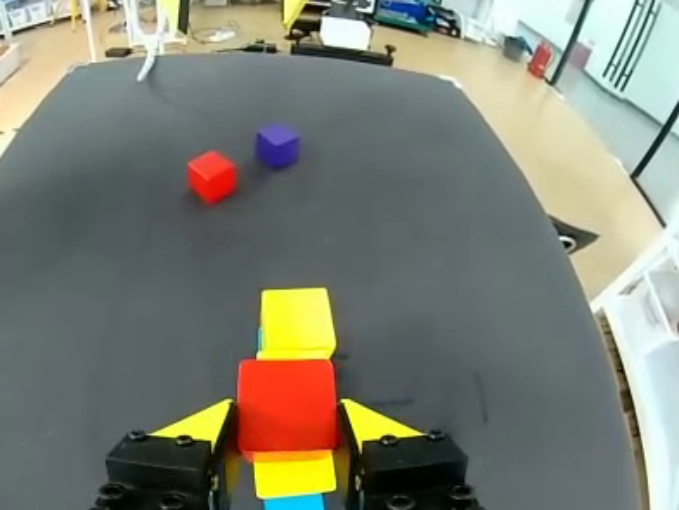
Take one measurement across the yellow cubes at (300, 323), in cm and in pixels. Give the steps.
True span ≈ 3.2 cm
Edge pixels: (260, 323), (333, 323)
Apparent span = 333 - 260 = 73 px
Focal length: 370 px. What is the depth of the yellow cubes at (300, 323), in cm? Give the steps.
Distance = focal length · true span / apparent span = 370 · 3.2 / 73 = 16.2 cm
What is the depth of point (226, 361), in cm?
23.2
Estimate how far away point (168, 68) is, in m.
0.46
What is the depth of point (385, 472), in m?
0.07
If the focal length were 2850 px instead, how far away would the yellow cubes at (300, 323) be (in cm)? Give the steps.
Distance = focal length · true span / apparent span = 2850 · 3.2 / 73 = 124.9 cm
